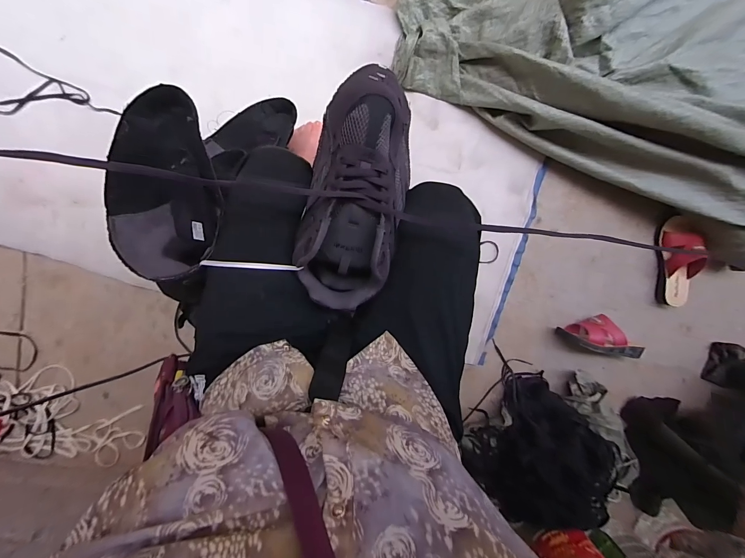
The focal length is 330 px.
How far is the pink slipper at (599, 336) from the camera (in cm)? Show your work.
Opposite edges: (556, 327), (639, 358)
Real size across the line of sight ≈ 23.1 cm
Apparent size = √((639 - 556)² + (358 - 327)²) = 89 px
Depth = focal length × real size / apparent size = 330 × 23.1 / 89 = 85.7 cm
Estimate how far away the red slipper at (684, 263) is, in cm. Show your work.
Opposite edges: (680, 216), (681, 306)
Real size across the line of sight ≈ 24.2 cm
Apparent size = √((681 - 680)² + (306 - 216)²) = 90 px
Depth = focal length × real size / apparent size = 330 × 24.2 / 90 = 88.7 cm
